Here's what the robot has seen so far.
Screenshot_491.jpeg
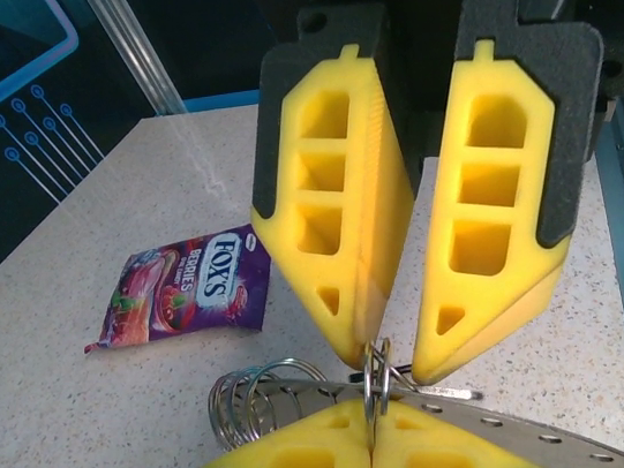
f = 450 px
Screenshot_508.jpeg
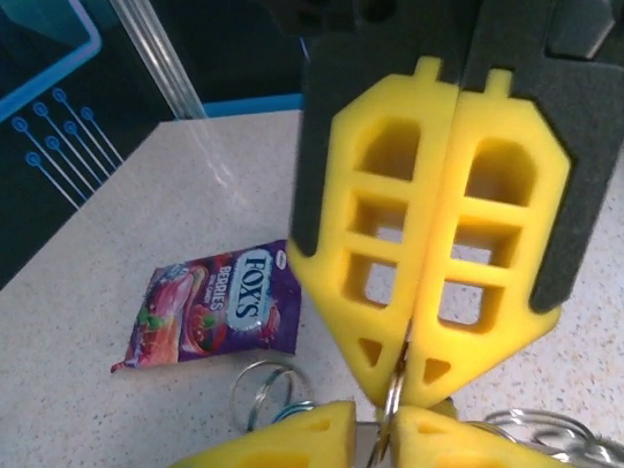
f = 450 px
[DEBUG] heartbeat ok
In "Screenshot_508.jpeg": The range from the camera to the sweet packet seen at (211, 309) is 394mm.
